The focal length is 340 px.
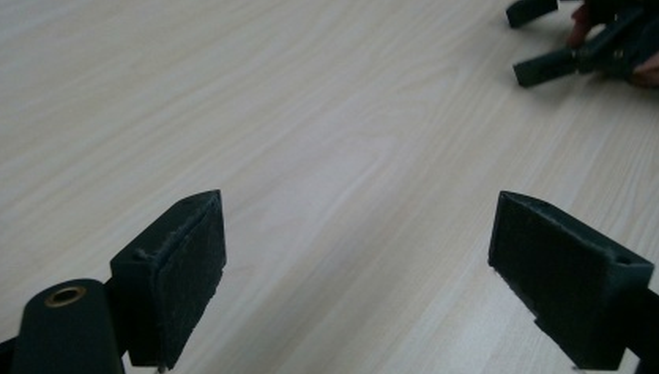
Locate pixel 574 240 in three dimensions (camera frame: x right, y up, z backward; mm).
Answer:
(51, -11, -71)

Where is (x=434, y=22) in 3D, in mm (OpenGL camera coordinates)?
(101, 159, -330)

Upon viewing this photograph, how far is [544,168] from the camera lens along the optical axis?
0.253 metres

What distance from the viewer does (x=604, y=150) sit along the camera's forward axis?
268 millimetres

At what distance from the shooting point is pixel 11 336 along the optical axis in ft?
0.545

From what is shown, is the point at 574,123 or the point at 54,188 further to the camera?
the point at 574,123

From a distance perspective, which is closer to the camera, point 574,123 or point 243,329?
point 243,329

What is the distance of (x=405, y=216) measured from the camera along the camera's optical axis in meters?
0.221

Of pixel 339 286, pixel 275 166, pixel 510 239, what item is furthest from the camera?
pixel 275 166

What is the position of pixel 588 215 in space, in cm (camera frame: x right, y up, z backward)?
(18.0, -2.0, -23.7)

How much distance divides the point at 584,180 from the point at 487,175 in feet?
0.246

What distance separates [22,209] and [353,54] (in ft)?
0.844

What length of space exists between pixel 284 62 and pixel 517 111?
19.6cm

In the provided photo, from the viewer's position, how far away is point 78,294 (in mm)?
61

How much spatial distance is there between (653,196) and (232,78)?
0.327 metres

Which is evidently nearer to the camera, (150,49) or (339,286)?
(339,286)

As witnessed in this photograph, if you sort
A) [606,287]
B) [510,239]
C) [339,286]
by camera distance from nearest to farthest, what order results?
[606,287] < [510,239] < [339,286]

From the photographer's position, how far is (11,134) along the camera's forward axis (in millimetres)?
221

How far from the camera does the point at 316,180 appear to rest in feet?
0.747

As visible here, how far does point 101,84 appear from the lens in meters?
0.250

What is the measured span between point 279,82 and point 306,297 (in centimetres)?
16.6

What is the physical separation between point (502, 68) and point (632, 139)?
0.385 ft

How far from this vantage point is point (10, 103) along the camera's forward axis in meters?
0.233
